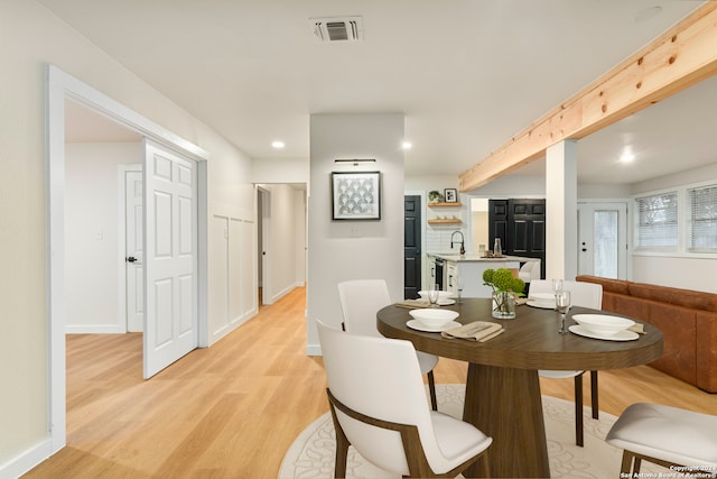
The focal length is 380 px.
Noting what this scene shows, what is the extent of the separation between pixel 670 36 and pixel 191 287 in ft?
14.5

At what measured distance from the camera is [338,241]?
3920 mm

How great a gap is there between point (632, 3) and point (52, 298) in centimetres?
356

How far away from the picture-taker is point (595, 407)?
238 cm

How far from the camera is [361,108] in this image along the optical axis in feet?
12.1

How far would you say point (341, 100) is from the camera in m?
3.47

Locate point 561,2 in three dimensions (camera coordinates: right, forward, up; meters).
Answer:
(1.09, 2.04, 1.26)

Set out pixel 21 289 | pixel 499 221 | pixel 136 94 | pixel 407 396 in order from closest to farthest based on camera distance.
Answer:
1. pixel 407 396
2. pixel 21 289
3. pixel 136 94
4. pixel 499 221

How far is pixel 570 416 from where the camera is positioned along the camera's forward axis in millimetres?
2492

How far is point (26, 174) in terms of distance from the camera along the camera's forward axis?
2.01 metres

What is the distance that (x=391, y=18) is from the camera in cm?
219

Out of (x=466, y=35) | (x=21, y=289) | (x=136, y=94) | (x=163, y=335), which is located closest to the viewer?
(x=21, y=289)

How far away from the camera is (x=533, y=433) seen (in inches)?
68.2

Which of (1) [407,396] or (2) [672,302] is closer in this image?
(1) [407,396]

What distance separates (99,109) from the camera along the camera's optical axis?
2574 millimetres

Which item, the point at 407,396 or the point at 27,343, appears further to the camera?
the point at 27,343

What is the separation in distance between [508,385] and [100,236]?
16.7ft

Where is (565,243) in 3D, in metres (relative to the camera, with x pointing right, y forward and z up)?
(2.02, 3.72, -0.04)

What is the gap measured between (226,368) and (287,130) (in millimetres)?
2620

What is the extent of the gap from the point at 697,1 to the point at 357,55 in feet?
6.24

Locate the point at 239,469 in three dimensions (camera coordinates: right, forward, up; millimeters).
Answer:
(-613, 1955, -1180)

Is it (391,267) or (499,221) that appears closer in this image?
(391,267)

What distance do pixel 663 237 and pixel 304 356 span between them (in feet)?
24.3
